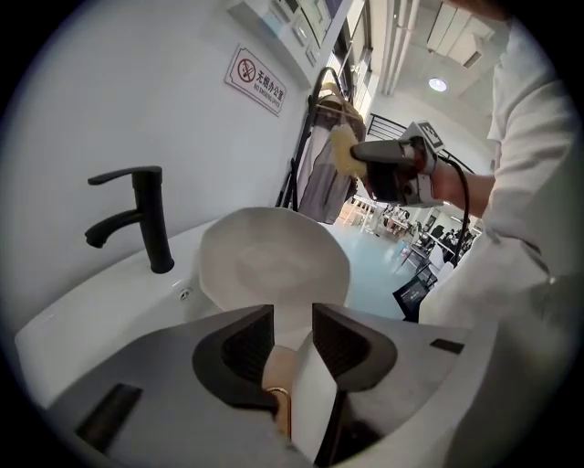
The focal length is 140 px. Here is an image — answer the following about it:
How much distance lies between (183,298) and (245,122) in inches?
18.04

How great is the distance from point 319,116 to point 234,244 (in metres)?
0.83

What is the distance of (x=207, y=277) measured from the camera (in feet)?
0.66

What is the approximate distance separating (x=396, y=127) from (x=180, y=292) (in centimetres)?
588.9

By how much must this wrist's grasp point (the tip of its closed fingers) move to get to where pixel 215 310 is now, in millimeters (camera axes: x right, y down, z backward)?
(-194, 127, -172)

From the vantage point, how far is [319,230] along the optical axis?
1.203ft

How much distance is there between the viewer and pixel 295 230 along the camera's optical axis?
38.1cm

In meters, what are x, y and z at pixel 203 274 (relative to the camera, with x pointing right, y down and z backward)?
(-0.143, 0.063, -0.194)

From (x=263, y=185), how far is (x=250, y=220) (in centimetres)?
24.7

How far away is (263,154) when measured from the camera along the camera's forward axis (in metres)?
0.44

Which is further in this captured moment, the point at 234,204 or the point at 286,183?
the point at 286,183

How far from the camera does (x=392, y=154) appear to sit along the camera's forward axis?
164 mm

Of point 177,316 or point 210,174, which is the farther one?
point 210,174

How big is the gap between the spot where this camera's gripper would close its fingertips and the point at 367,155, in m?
0.21

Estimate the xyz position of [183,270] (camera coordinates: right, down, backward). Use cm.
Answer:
(-20.9, 6.6, -21.9)

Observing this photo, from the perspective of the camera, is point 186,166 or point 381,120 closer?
point 186,166

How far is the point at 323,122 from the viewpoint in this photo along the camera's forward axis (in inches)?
25.53

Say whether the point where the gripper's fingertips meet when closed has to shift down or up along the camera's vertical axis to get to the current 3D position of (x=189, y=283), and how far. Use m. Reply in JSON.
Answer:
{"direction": "down", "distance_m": 0.039}

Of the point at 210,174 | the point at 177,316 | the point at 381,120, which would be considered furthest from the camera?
the point at 381,120

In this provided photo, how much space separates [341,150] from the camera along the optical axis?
0.619 feet

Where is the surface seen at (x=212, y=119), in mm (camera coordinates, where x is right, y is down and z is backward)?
(-182, -262, -228)

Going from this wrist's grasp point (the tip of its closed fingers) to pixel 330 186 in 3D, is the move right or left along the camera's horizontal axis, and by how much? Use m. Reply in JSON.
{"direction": "right", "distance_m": 0.230}

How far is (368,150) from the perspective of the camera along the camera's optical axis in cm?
17.2

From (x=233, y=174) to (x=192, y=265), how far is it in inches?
11.03

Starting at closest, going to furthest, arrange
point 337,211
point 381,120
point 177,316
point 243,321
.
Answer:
point 243,321, point 177,316, point 337,211, point 381,120

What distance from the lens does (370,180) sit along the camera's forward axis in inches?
8.44

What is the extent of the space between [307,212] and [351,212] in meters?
2.81
